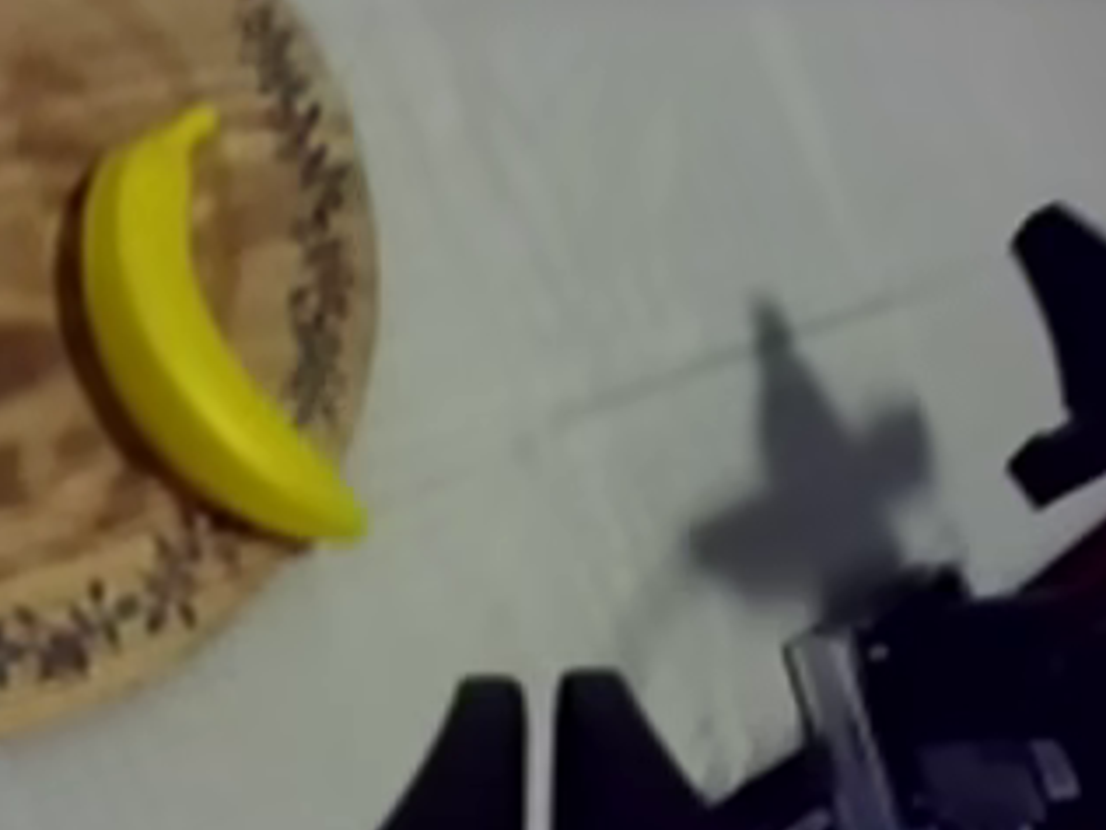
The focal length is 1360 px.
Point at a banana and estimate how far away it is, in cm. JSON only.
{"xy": [215, 425], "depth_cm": 41.0}
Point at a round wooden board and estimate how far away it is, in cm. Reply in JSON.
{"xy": [26, 576], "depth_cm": 40.1}
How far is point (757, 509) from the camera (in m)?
0.581
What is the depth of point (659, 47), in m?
0.618
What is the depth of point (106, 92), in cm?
45.1
